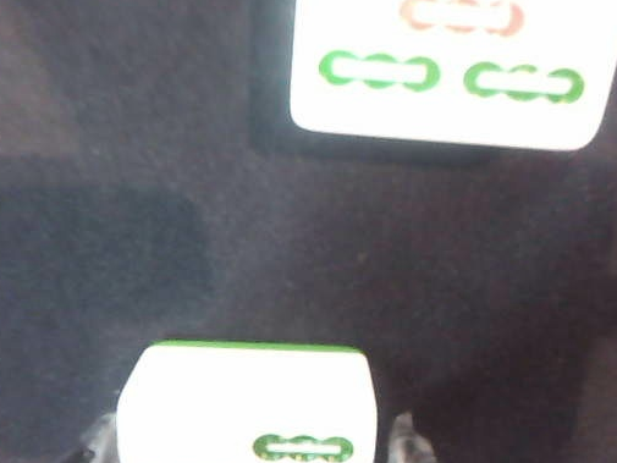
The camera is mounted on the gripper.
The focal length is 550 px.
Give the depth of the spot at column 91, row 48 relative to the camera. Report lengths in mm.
96 millimeters
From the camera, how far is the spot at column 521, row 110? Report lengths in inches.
3.1 inches
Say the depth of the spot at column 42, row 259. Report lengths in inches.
4.2 inches
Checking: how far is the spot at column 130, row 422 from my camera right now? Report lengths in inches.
3.8 inches
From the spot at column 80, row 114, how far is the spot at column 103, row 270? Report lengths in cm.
3.0 centimeters
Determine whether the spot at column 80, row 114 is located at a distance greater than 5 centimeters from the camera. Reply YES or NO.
YES
